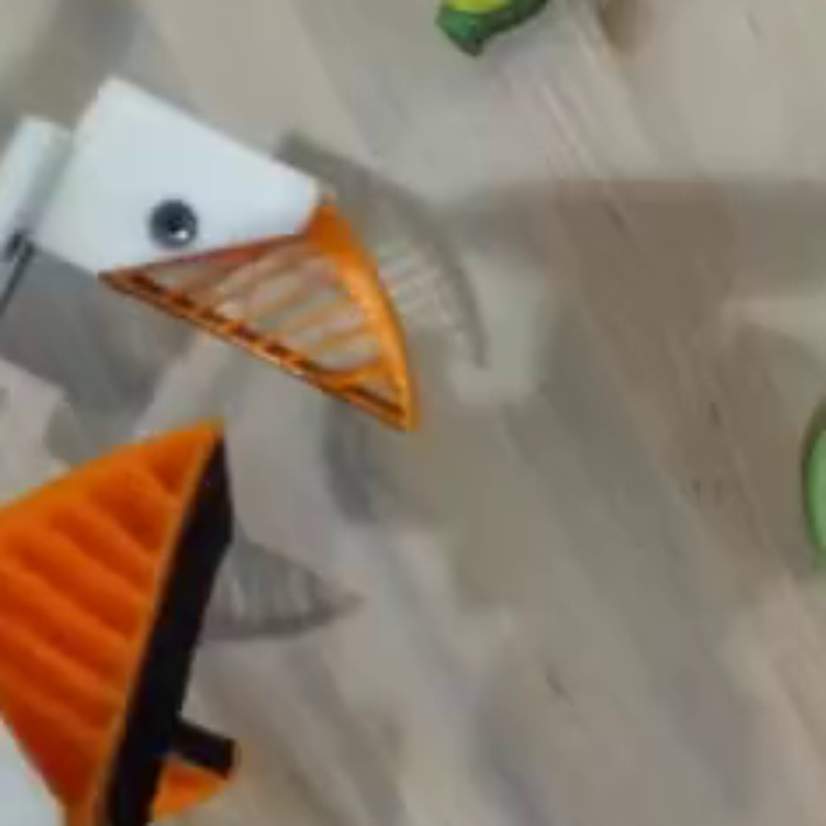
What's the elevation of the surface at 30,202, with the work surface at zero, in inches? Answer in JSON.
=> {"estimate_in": 7.6}
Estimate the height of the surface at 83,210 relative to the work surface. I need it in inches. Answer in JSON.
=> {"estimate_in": 7.3}
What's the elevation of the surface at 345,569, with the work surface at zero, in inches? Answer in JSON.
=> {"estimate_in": 0.0}
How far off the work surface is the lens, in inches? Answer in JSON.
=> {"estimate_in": 18.0}
